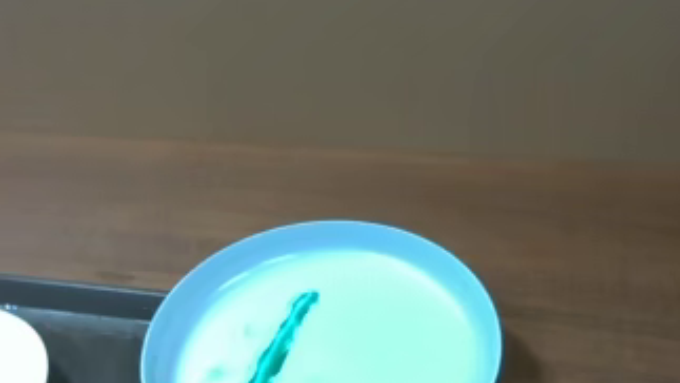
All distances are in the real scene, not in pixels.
1. How far from the spot at pixel (632, 66) is the spot at pixel (394, 245)? Tell me briefly.
Approximately 281 mm.
2. How far from the camera would you say the spot at pixel (226, 348) is? Tell me briefly.
Roughly 377 mm from the viewpoint.
3. camera to the spot at pixel (144, 175) distance pls
Answer in a sentence.
It's roughly 629 mm from the lens.
4. Find the depth of the spot at pixel (394, 245). Tell me briefly.
Somewhere near 422 mm.
5. Not the pixel distance, the real one: how far is the spot at pixel (144, 175) from the spot at pixel (535, 85)? Tell me briefly.
Around 360 mm, point to point.
6. Where along the depth axis is the spot at pixel (632, 66), counting from the camera? Tell me briefly.
Depth: 561 mm.
